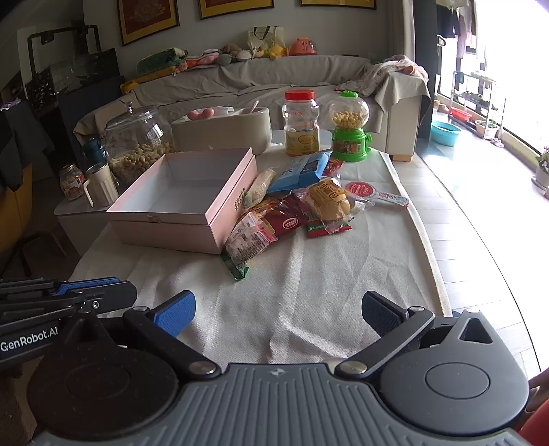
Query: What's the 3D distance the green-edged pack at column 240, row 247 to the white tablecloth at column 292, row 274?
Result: 73 mm
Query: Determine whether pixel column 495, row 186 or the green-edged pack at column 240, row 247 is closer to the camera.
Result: The green-edged pack at column 240, row 247
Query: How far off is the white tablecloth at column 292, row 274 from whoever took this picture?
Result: 312 mm
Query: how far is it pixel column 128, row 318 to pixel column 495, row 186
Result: 2204 mm
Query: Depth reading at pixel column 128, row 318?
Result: 81 mm
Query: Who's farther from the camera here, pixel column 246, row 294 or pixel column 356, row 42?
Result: Pixel column 356, row 42
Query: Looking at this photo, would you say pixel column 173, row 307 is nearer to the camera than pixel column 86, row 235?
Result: Yes
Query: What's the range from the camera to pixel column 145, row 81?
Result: 1916 mm
